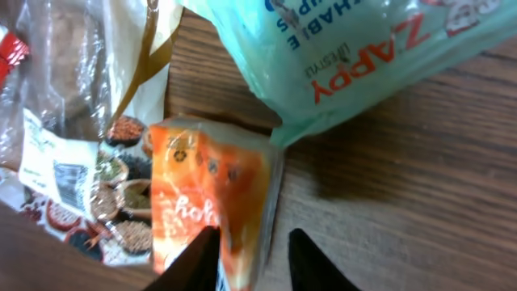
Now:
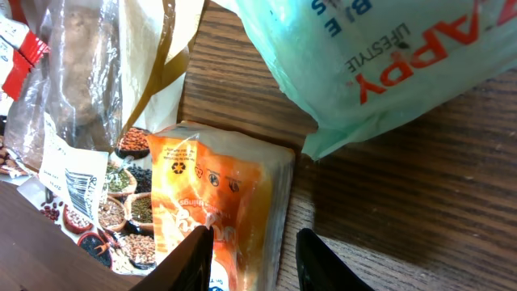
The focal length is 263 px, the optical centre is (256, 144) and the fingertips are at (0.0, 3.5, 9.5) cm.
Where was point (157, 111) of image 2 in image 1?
[144, 100]
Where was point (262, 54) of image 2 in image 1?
[235, 59]
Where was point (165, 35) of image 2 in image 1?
[149, 27]
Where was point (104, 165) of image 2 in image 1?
[95, 154]
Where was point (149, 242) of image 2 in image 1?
[143, 227]
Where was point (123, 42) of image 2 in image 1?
[108, 34]
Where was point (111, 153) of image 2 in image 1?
[101, 142]
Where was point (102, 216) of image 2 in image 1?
[95, 205]
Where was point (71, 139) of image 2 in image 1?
[60, 130]
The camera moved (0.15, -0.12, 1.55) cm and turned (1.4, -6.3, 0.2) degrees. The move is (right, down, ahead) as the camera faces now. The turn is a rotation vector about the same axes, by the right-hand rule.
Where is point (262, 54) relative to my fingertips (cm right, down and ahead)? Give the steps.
Match in image 1: (235, 59)
Lens distortion: small
With the camera's turn undone = (235, 59) rotated by (-1.4, 6.3, -0.2) degrees = (264, 66)
Disparity in y = 66 - 54 = 12 px
Pixels from centre = 66 - 144 = -78 px
Depth = (focal length × move down - pixels from centre × move ahead) / disparity = (263 × (-0.12) - (-78) × 1.55) / 12 = (-31.56 - (-120.9)) / 12 = 89.34 / 12 = 7.4 cm
Right of the camera = (x - centre x) × depth / focal length = (262 - 256) × 7.4 / 263 = 0.2 cm
Down from the camera = (y - centre y) × depth / focal length = (54 - 144) × 7.4 / 263 = -2.5 cm
Offset = (right, down, depth) - fingertips = (0.2, -2.5, 7.4) - (0.0, 3.5, 9.5) = (0.2, -6.0, -2.1) cm
Would the fingertips close on that exact spot? no
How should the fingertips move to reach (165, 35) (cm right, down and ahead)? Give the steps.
Match in image 1: (149, 27)
Lens distortion: small
With the camera's turn undone = (149, 27) rotated by (-1.4, 6.3, -0.2) degrees = (182, 39)
Disparity in x = 182 - 165 = 17 px
Pixels from centre = 182 - 256 = -74 px
Depth = (focal length × move right - pixels from centre × move ahead) / disparity = (263 × 0.15 - (-74) × 1.55) / 17 = (39.45 - (-114.7)) / 17 = 154.15 / 17 = 9.1 cm
Right of the camera = (x - centre x) × depth / focal length = (165 - 256) × 9.1 / 263 = -3.1 cm
Down from the camera = (y - centre y) × depth / focal length = (35 - 144) × 9.1 / 263 = -3.8 cm
Offset = (right, down, depth) - fingertips = (-3.1, -3.8, 9.1) - (0.0, 3.5, 9.5) = (-3.1, -7.3, -0.4) cm
Would the fingertips close on that exact spot? no
